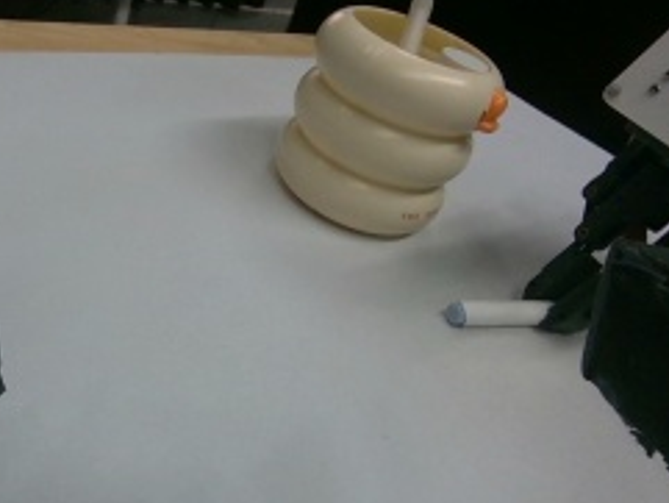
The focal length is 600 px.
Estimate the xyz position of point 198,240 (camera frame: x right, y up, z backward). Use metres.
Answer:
(-0.065, 0.005, -0.280)

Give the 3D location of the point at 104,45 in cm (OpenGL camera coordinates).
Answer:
(-18.6, 16.7, -45.9)

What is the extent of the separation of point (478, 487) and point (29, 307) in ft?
0.587

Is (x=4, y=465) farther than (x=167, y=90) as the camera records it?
No

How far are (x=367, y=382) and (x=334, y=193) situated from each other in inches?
4.34

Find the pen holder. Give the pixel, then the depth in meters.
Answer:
(387, 120), 0.302 meters

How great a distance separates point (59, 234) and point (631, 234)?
0.279m

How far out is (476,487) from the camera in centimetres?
23.4

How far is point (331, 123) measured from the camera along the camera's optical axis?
0.309 meters

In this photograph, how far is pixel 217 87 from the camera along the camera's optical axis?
1.400 ft

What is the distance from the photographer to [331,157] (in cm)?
31.8

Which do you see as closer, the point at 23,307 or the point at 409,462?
the point at 23,307

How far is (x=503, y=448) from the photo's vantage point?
0.841ft

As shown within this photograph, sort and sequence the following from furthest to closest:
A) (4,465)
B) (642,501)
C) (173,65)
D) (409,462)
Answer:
(173,65) → (642,501) → (409,462) → (4,465)

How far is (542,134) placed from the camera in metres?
0.621

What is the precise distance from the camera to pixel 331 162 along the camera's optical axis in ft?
1.054

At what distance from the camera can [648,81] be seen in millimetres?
269

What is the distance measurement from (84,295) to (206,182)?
0.381 feet
